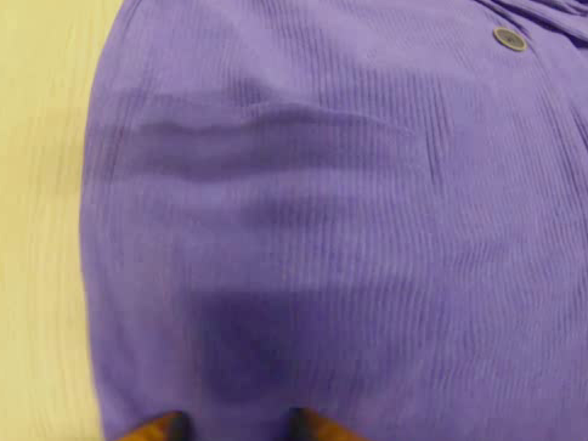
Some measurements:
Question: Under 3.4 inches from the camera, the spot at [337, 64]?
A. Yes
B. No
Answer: B.

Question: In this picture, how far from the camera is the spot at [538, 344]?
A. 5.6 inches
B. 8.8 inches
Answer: A.

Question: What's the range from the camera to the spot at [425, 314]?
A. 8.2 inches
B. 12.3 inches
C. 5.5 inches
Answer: C.

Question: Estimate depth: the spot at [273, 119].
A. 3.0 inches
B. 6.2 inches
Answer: B.

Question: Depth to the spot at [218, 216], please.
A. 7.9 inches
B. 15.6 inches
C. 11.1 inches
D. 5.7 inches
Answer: D.

